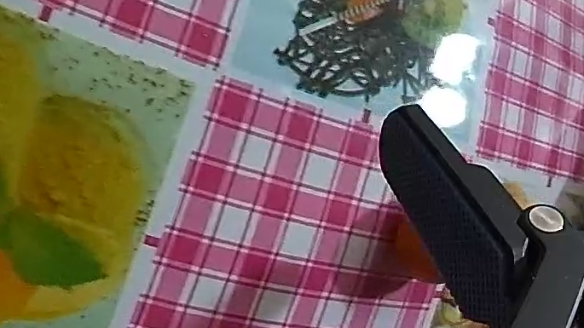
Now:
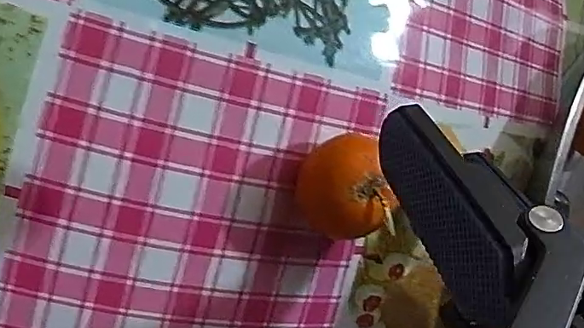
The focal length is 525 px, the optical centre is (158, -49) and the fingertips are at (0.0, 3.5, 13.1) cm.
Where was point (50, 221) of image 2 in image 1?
[184, 268]
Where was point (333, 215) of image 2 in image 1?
[419, 261]
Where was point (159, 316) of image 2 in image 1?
out of view
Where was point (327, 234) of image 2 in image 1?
[414, 279]
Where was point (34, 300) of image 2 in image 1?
out of view
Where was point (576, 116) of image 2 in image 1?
out of view
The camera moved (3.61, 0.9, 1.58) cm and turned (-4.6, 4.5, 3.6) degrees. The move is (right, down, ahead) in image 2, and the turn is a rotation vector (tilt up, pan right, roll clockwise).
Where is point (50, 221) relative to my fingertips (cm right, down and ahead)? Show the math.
Match in image 1: (184, 268)
Lens distortion: too large to triangulate
Depth by eye ≈ 14.4 cm
Right of the camera ≈ -3.3 cm
Down from the camera ≈ 8.3 cm
From the fingertips = (right, down, depth) − fingertips = (-3.3, 8.3, 14.4) − (0.0, 3.5, 13.1) = (-3.3, 4.8, 1.3) cm
Between the fingers? no
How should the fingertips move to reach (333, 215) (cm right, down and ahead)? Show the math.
Match in image 1: (419, 261)
Lens distortion: too large to triangulate
Depth by eye ≈ 14.2 cm
Right of the camera ≈ 5.5 cm
Down from the camera ≈ 8.2 cm
From the fingertips = (right, down, depth) − fingertips = (5.5, 8.2, 14.2) − (0.0, 3.5, 13.1) = (5.5, 4.7, 1.1) cm
Between the fingers? no
